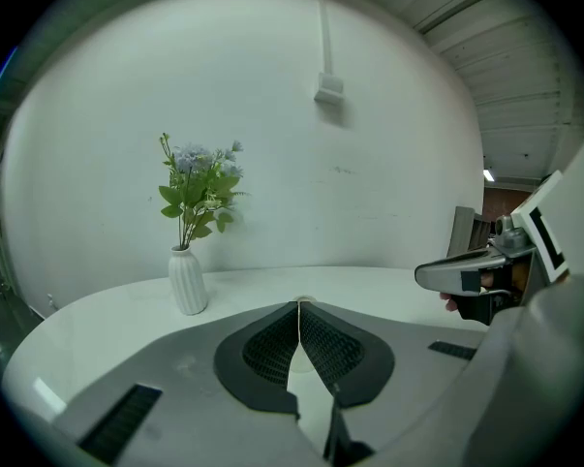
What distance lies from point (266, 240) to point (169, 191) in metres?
0.267

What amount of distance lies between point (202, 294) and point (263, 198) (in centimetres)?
26.8

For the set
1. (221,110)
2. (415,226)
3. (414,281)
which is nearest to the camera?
(221,110)

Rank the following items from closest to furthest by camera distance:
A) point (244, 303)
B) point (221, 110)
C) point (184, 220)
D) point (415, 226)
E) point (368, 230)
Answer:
point (184, 220) < point (244, 303) < point (221, 110) < point (368, 230) < point (415, 226)

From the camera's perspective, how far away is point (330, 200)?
426 mm

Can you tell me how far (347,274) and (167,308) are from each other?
446 millimetres

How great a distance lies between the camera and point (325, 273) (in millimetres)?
410

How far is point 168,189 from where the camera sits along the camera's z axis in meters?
0.190

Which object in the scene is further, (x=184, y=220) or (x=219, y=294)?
(x=219, y=294)

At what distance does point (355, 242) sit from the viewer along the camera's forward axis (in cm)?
47.8

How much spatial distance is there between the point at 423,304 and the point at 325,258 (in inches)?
11.85

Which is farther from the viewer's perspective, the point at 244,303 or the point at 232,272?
the point at 232,272

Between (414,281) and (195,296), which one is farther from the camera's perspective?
(414,281)

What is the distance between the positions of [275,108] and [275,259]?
17.11 inches

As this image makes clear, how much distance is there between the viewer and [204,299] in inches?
9.53

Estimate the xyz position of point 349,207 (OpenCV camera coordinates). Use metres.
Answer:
(0.183, -0.082, 0.446)

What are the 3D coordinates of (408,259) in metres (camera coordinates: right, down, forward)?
(0.541, 0.122, 0.571)

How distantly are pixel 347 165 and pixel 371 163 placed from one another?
0.103 meters

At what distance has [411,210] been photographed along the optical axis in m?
0.517

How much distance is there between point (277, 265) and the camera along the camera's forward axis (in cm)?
43.1

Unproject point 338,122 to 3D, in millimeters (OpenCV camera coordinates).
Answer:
(143, -346, 378)

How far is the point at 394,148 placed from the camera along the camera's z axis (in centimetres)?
44.0

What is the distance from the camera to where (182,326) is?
0.620 ft
